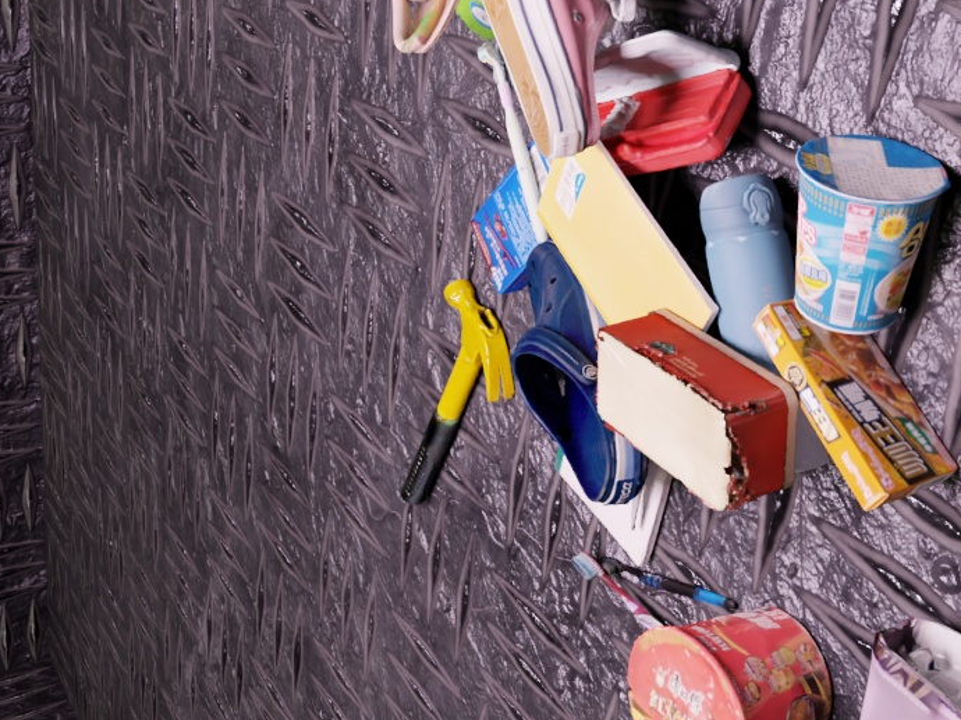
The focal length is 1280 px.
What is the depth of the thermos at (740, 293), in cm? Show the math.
Edges: (746, 174), (799, 473)
True span across the view: about 22.5 cm
Span in pixels = sqrt((799 - 746)^2 + (473 - 174)^2) = 304 px
Depth = focal length * true span / span in pixels = 1280 * 22.5 / 304 = 94.7 cm
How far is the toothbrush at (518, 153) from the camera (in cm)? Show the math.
Edges: (486, 42), (547, 238)
True span across the view: about 18.7 cm
Span in pixels = sqrt((547 - 486)^2 + (238 - 42)^2) = 205 px
Depth = focal length * true span / span in pixels = 1280 * 18.7 / 205 = 116.8 cm
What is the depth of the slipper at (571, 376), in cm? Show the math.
Edges: (533, 249), (626, 503)
True span across the view: about 23.2 cm
Span in pixels = sqrt((626 - 533)^2 + (503 - 249)^2) = 270 px
Depth = focal length * true span / span in pixels = 1280 * 23.2 / 270 = 110.0 cm
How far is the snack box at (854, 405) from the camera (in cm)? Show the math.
Edges: (786, 300), (908, 496)
True span across the view: about 15.8 cm
Span in pixels = sqrt((908 - 786)^2 + (496 - 300)^2) = 231 px
Depth = focal length * true span / span in pixels = 1280 * 15.8 / 231 = 87.5 cm
